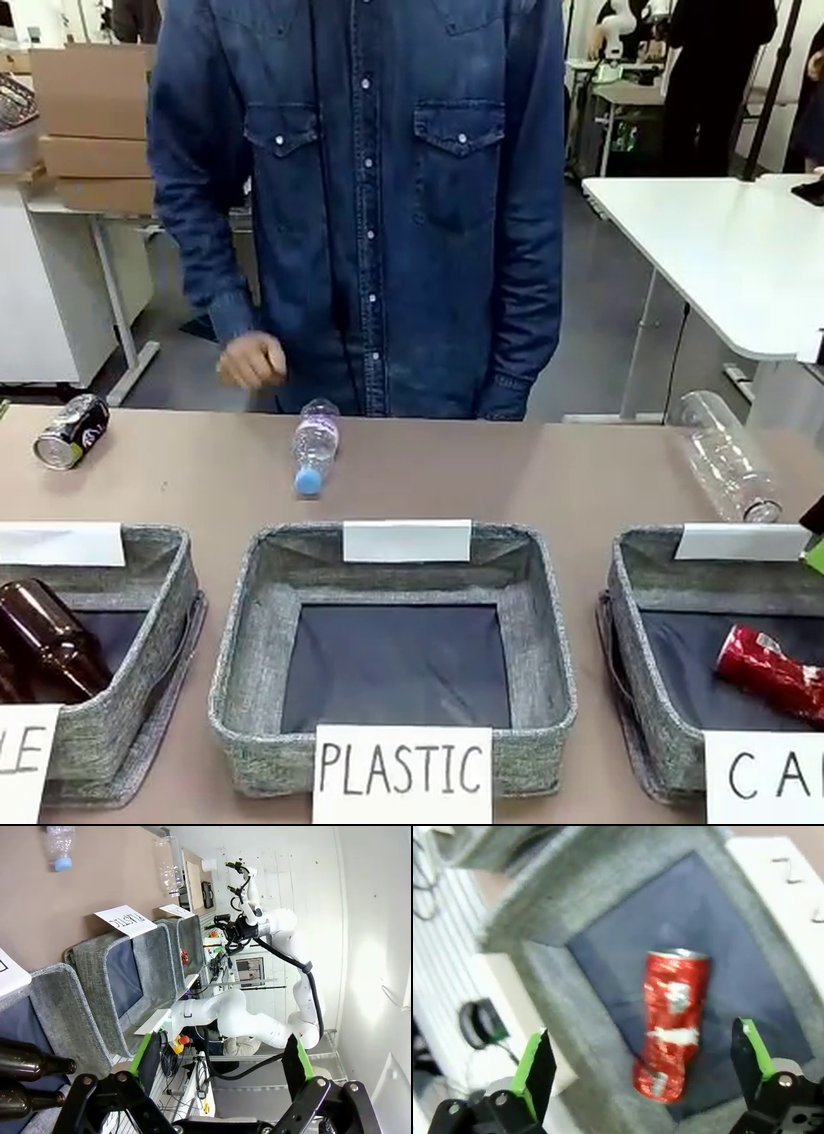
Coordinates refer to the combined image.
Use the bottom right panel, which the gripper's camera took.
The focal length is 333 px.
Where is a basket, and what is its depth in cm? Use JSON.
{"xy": [602, 870], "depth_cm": 28.8}
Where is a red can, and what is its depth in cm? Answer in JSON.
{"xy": [675, 1015], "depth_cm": 26.1}
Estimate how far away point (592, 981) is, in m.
0.334
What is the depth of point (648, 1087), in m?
0.273
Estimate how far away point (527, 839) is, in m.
0.300
